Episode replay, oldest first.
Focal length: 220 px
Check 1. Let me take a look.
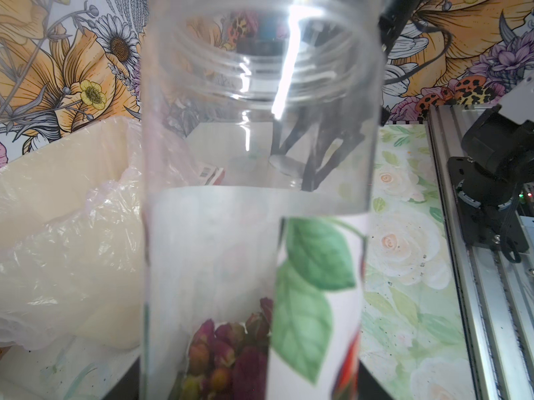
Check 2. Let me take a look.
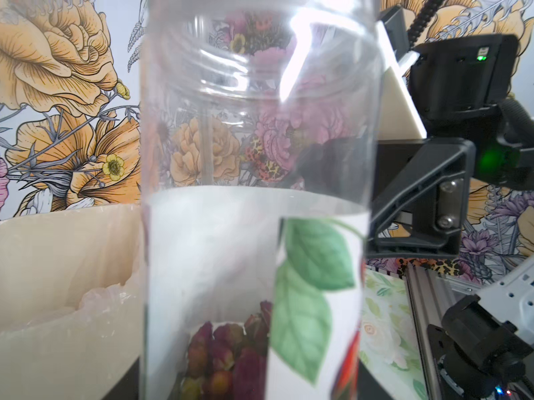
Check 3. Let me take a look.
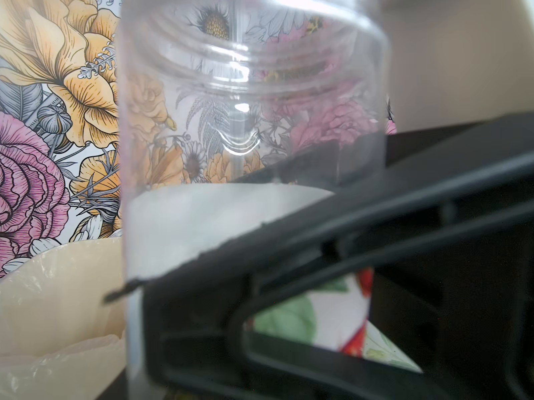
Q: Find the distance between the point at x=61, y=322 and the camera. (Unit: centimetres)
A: The range from the camera to the point at x=61, y=322 is 30.8 cm.
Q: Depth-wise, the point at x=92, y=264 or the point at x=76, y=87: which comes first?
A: Between the point at x=92, y=264 and the point at x=76, y=87, the lens is nearest to the point at x=92, y=264.
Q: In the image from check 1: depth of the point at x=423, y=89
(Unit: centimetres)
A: The range from the camera to the point at x=423, y=89 is 62.2 cm.
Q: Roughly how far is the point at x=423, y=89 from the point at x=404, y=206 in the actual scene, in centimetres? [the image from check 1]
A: Measured in 3D, the distance from the point at x=423, y=89 to the point at x=404, y=206 is 36.4 cm.
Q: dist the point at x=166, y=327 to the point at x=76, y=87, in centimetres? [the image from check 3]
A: The distance separating the point at x=166, y=327 and the point at x=76, y=87 is roughly 56.9 cm.
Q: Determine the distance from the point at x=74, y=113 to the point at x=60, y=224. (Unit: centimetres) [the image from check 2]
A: Measured in 3D, the distance from the point at x=74, y=113 to the point at x=60, y=224 is 28.1 cm.
